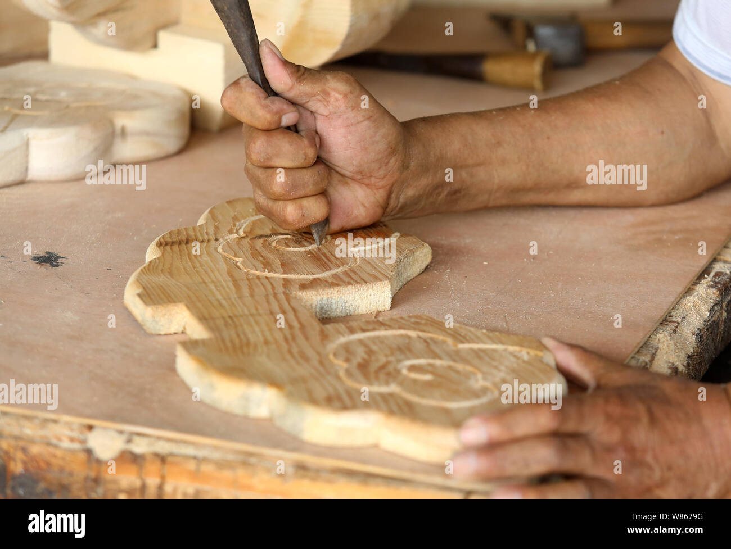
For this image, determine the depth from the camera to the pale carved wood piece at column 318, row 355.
74.3 cm.

